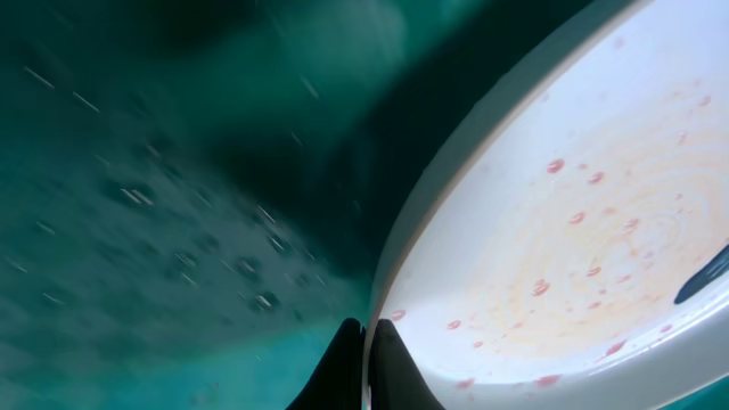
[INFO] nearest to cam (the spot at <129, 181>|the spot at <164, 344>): spot at <129, 181>
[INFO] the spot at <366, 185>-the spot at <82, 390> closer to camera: spot at <366, 185>
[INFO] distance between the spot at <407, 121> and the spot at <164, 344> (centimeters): 10
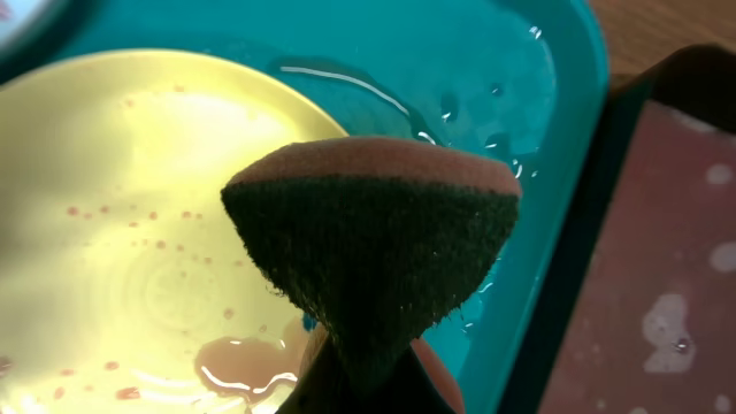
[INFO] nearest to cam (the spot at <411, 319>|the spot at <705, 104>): spot at <411, 319>
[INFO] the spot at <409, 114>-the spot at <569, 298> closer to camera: spot at <569, 298>
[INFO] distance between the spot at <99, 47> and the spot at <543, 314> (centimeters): 21
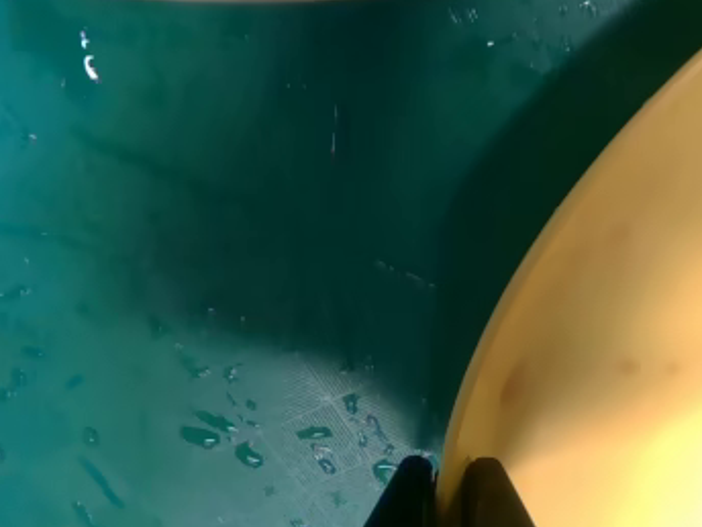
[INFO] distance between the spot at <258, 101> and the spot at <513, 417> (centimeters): 6
